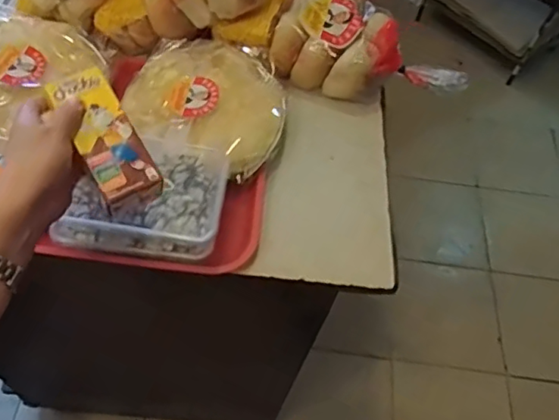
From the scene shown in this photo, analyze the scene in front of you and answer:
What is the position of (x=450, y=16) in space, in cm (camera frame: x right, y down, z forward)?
(68.8, -78.2, 222.3)

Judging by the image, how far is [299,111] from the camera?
0.762m

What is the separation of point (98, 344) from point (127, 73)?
809mm

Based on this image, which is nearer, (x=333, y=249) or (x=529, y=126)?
(x=333, y=249)

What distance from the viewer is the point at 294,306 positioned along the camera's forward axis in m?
1.433

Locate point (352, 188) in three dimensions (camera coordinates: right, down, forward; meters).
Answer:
(0.093, -0.028, 0.711)

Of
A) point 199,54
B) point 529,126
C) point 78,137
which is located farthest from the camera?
point 529,126

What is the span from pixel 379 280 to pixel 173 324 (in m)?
0.845

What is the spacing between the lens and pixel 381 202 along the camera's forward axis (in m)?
0.697

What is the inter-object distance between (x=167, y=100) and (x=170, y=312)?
0.797 metres

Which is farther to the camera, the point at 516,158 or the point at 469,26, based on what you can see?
the point at 469,26

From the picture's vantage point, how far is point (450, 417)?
4.606 feet

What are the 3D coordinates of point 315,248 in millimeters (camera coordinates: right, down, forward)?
(42, 45, 656)

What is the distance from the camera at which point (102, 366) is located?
4.315 ft

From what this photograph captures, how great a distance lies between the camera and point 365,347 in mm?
1473

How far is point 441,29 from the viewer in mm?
2246

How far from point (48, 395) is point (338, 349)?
70.4 cm

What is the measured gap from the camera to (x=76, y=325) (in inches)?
50.81

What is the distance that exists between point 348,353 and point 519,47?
1.341 meters

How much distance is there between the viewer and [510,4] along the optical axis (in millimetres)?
2102

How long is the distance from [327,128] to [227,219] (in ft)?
0.673

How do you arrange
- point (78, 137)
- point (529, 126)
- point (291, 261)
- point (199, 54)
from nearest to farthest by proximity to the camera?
point (78, 137) → point (291, 261) → point (199, 54) → point (529, 126)

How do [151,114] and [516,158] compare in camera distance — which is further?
[516,158]
